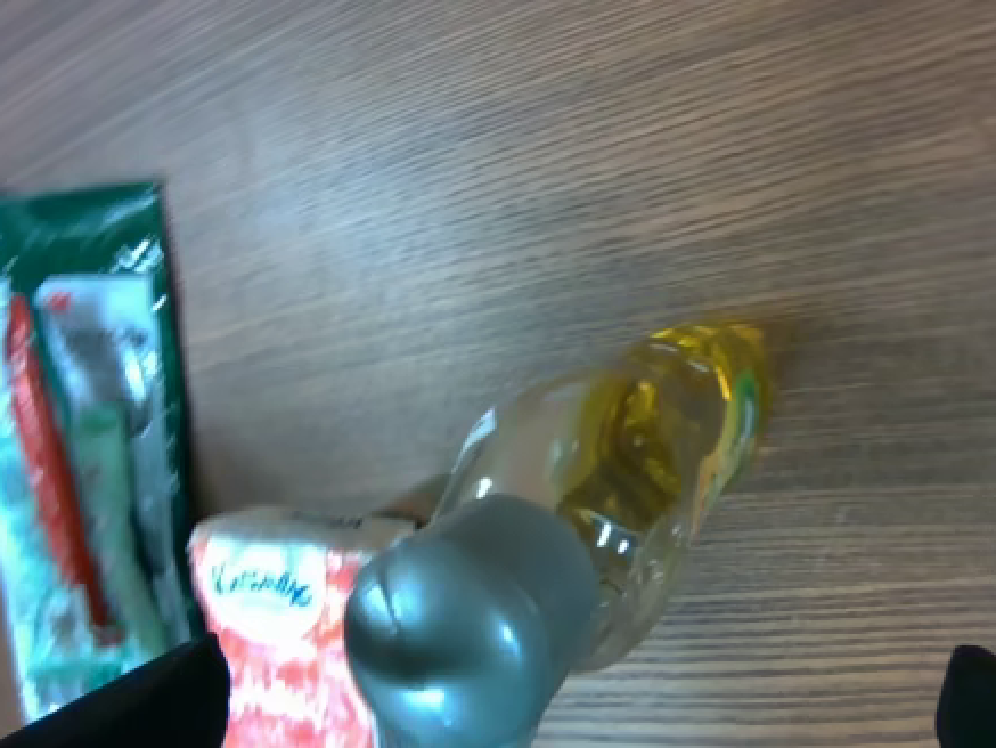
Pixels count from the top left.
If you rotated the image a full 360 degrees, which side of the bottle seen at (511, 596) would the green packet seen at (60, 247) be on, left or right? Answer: left
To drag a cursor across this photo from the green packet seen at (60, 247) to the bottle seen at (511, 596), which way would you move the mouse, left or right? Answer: right
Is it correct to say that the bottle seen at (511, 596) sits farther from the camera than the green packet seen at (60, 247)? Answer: no
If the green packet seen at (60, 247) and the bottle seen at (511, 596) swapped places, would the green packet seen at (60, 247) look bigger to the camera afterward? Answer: yes
